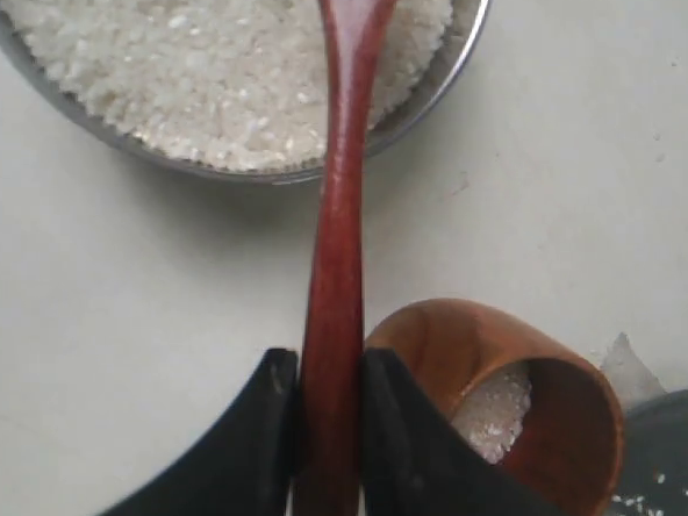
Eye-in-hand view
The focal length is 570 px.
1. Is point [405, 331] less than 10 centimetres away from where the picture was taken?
No
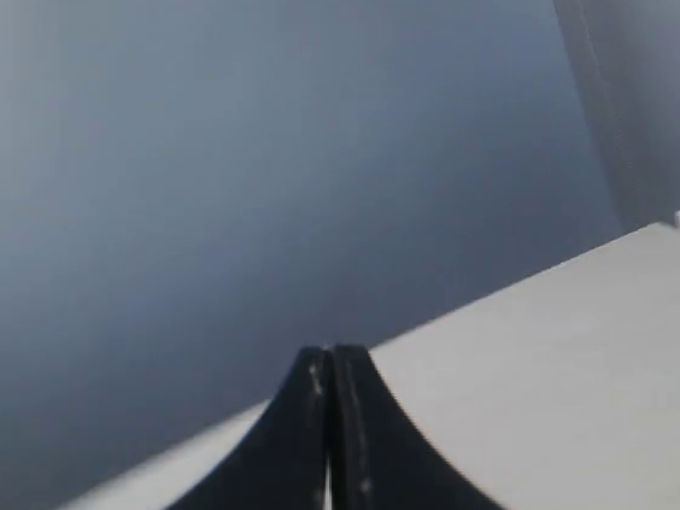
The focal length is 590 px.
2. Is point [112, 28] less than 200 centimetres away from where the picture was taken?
Yes
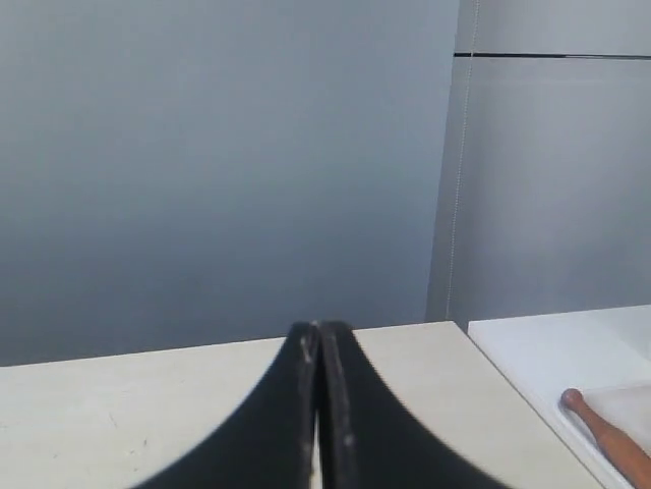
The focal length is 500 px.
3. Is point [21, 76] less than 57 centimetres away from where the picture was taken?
No
